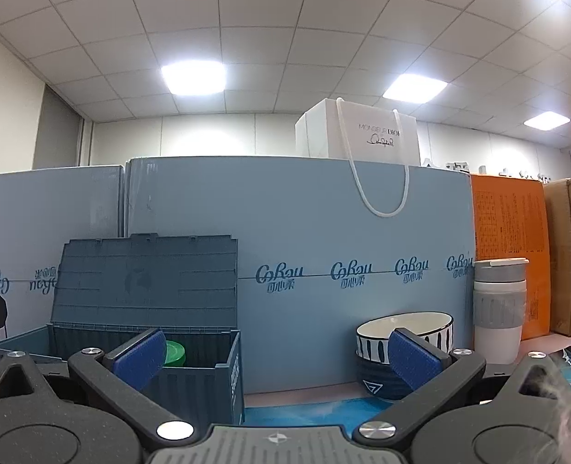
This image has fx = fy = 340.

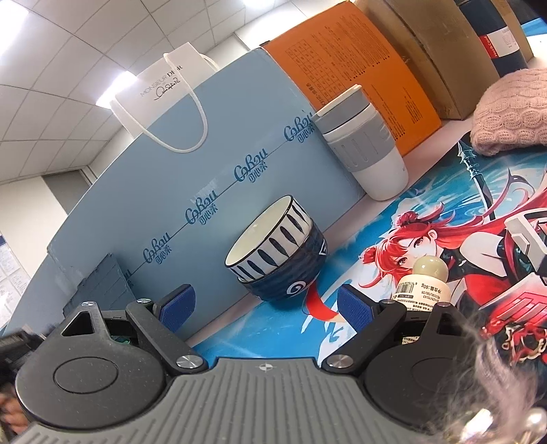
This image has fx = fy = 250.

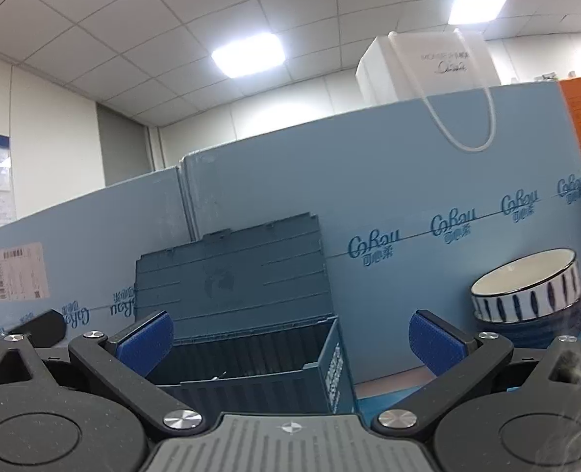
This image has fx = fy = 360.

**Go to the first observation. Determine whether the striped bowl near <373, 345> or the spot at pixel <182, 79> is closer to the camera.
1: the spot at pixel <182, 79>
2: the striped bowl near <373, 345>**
2: the striped bowl near <373, 345>

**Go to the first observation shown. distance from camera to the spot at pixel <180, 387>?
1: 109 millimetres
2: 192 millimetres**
2: 192 millimetres

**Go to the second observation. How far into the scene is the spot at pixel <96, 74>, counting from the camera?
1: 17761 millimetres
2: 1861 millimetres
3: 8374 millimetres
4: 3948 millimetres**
2: 1861 millimetres

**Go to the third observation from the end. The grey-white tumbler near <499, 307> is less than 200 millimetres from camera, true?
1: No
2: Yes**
1: No

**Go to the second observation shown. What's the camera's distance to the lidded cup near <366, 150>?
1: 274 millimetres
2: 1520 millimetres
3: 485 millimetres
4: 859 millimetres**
1: 274 millimetres

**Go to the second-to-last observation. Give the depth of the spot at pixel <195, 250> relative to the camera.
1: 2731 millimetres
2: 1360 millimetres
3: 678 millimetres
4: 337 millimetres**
4: 337 millimetres

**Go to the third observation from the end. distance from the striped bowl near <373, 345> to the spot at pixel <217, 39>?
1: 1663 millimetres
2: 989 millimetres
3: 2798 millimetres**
3: 2798 millimetres

